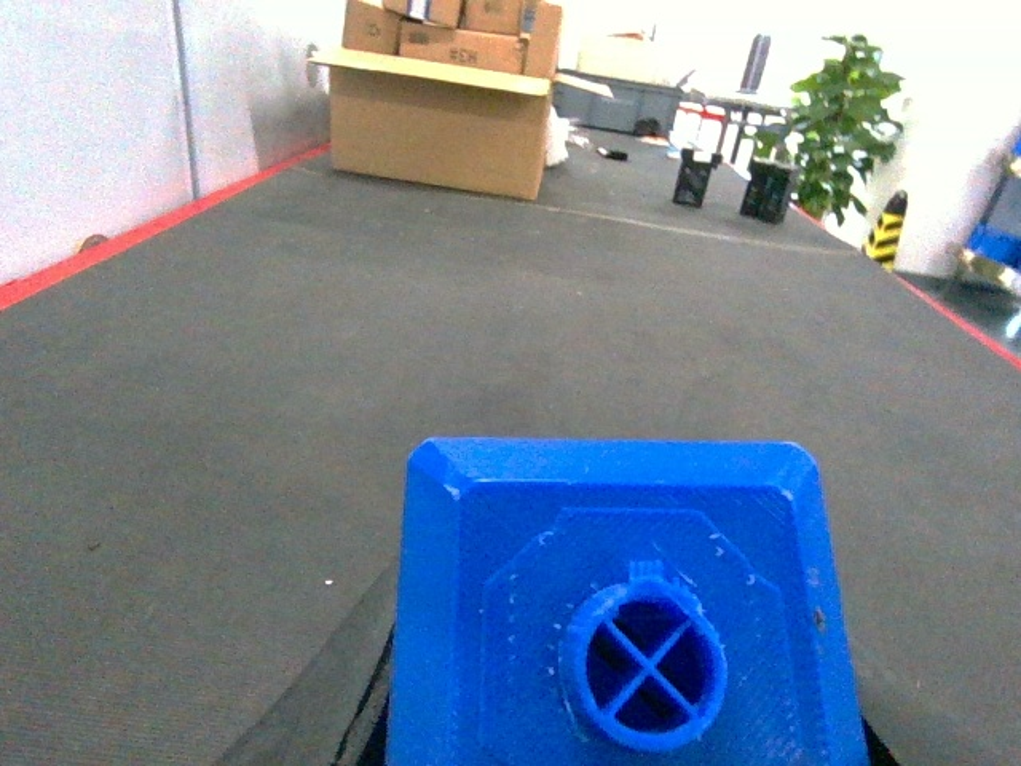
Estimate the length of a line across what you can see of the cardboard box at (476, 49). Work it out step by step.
Physical span ~ 25.0 cm
Endpoints: (401, 38), (524, 56)
Span in pixels = sqrt((524 - 401)**2 + (56 - 38)**2) = 124 px
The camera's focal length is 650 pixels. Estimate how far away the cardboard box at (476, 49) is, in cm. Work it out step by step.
Depth = focal length * physical span / span in pixels = 650 * 25.0 / 124 = 131.0 cm
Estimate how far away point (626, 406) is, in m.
0.659
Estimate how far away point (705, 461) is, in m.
0.069
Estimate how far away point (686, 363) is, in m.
0.778
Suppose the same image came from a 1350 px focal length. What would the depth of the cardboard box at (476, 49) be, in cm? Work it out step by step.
Depth = focal length * physical span / span in pixels = 1350 * 25.0 / 124 = 272.2 cm
